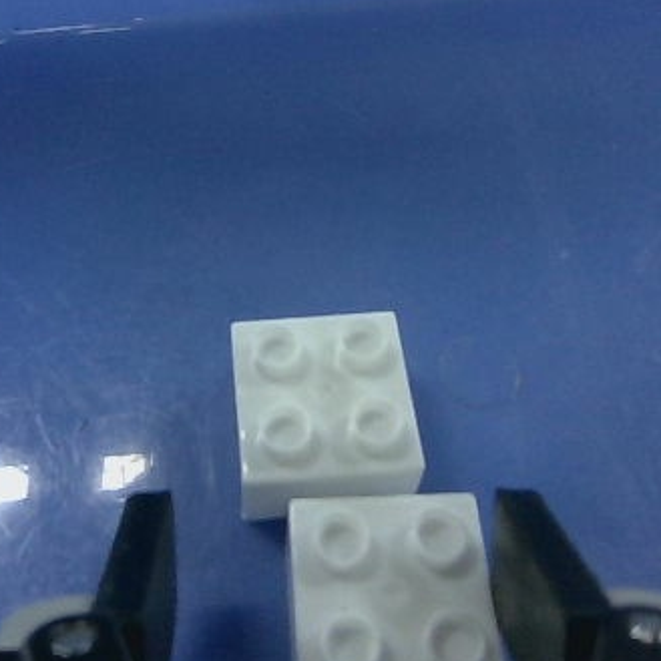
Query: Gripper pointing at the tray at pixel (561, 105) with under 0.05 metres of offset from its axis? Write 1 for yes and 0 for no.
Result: 0
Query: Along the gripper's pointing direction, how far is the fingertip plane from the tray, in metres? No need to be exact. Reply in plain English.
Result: Approximately 0.09 metres.
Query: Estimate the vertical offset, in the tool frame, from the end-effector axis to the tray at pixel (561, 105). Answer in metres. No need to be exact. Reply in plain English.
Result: The gripper should go 0.08 metres up.
